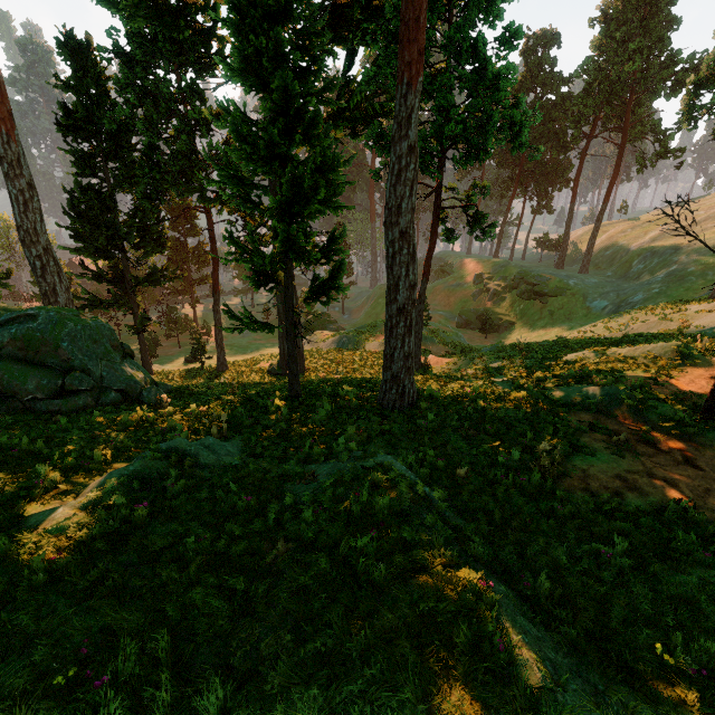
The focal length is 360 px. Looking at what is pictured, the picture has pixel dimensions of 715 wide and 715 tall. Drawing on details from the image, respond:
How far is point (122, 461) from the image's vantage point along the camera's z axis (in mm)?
7957

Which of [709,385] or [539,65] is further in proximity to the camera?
[539,65]

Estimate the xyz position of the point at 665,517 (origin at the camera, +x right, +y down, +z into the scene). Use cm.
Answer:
(523, 272, 607)

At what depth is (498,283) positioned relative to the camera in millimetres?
51969

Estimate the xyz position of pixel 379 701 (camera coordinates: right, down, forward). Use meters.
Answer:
(0.15, 2.44, 2.54)

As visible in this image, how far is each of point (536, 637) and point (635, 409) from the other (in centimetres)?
843

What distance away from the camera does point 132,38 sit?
76.5 ft

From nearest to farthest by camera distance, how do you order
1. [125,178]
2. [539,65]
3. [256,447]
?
1. [256,447]
2. [125,178]
3. [539,65]

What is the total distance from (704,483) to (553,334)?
34.9 meters

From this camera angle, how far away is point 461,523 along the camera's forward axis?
18.3 ft

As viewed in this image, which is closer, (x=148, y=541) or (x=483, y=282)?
(x=148, y=541)

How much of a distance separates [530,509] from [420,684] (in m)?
4.37

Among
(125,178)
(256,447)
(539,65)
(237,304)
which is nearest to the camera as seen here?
(256,447)

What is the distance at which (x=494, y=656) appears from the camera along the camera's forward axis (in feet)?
10.1

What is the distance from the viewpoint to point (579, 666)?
354 centimetres

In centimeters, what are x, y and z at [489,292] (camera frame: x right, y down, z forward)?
(1933, -954, 5219)

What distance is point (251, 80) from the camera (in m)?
10.0

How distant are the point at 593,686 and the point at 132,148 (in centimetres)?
3529

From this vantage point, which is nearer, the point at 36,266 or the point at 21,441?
the point at 21,441

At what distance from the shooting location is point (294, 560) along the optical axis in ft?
13.9

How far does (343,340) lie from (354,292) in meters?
42.8

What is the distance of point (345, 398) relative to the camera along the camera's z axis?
1252cm

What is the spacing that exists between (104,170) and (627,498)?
35.3 m
